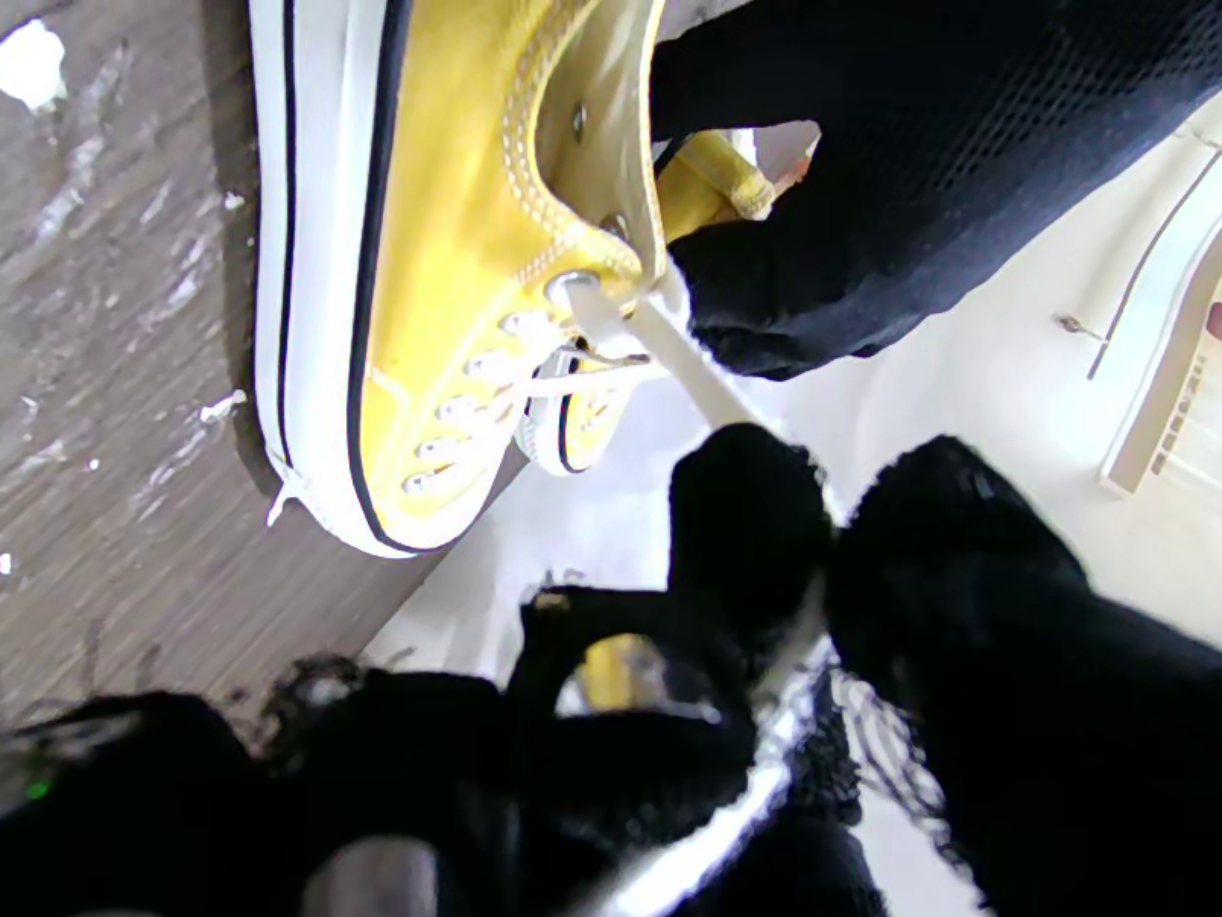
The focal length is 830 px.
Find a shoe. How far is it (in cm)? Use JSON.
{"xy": [459, 203], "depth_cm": 16.5}
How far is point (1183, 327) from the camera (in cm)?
67.9
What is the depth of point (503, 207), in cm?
16.2
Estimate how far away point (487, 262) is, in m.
0.174
